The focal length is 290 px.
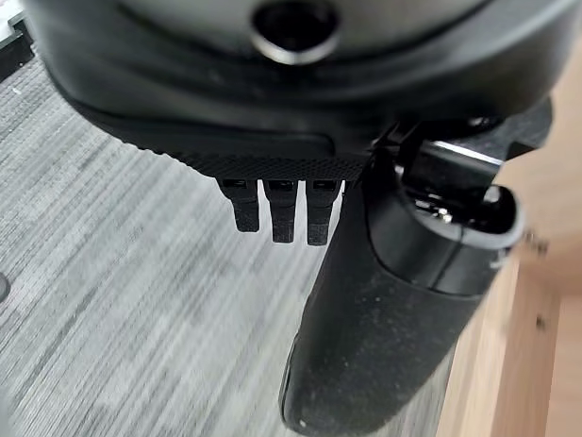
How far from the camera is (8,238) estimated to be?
0.477m

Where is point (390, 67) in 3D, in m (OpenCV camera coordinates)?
(0.016, -0.024, 0.047)

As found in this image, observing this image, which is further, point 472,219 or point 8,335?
point 8,335

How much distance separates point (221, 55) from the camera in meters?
0.049

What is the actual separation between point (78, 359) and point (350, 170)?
0.576m

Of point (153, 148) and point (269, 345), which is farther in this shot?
point (269, 345)

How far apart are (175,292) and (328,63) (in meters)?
0.573

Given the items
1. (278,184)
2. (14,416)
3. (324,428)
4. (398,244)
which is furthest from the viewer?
(14,416)

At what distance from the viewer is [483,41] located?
0.042 m

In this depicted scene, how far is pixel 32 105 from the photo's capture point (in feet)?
1.747

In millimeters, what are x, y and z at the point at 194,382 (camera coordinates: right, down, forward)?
(-174, 299, 527)

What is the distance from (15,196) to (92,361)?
0.294m

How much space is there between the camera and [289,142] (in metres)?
0.061

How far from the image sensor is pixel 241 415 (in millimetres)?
541

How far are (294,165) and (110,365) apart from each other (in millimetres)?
560

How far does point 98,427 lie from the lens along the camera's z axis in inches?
18.12

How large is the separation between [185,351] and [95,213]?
29.2 centimetres

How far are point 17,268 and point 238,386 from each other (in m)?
0.415

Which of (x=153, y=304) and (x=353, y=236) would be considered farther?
(x=153, y=304)

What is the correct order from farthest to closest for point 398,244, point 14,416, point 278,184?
1. point 14,416
2. point 278,184
3. point 398,244

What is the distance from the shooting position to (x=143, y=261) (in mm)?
542

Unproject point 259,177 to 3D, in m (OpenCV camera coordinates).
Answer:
(-0.011, -0.014, 0.102)

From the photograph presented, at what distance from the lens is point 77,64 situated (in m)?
0.051
